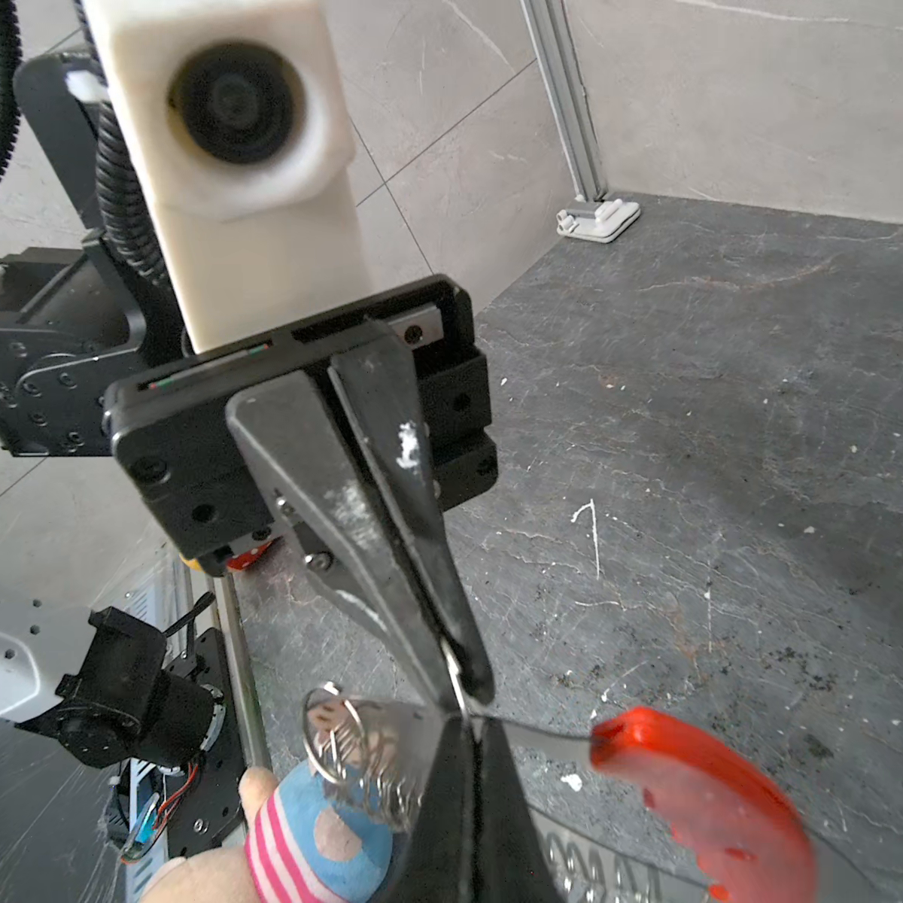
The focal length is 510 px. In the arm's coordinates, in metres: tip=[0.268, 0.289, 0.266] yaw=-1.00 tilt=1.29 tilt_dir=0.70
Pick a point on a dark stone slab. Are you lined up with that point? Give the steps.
Dark stone slab: at (886, 437)
Spot straight below the gripper: below the image
Offset right in the image ≈ 0.209 m
Offset up in the image ≈ 0.221 m
Image right, in the arm's axes = (cos(yaw), sin(yaw)) = (cos(-1.00), sin(-1.00)) = (0.540, -0.841)
Image up, in the arm's axes = (-sin(yaw), cos(yaw)) = (0.841, 0.540)
Move = offset right · image right + offset up · image up = 0.209 · (0.540, -0.841) + 0.221 · (0.841, 0.540) = (0.299, -0.056) m
Goal = tip + move = (0.268, 0.289) + (0.299, -0.056) = (0.567, 0.233) m
Length of the move = √(0.299² + (-0.056)²) = 0.304 m
Lined up (within 0.02 m)? 0.304 ≥ 0.02, so no
